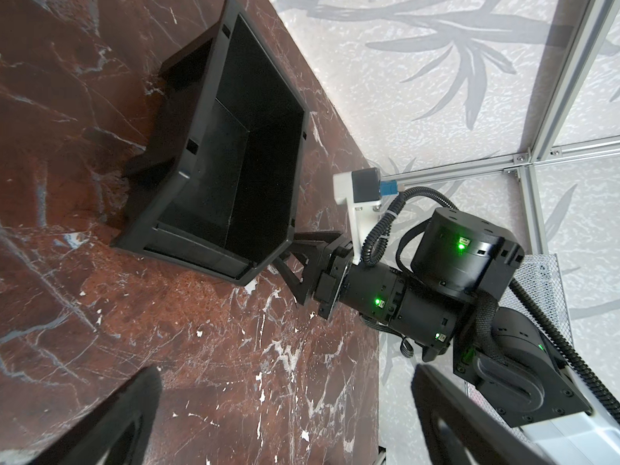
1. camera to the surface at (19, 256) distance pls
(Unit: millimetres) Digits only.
129
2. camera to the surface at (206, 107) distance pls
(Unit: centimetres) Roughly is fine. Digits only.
16
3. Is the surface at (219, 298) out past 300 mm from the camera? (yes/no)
No.
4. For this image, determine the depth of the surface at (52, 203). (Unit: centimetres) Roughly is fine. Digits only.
14
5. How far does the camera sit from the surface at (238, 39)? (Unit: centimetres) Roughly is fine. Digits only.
20
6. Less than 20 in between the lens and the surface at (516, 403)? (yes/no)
Yes.
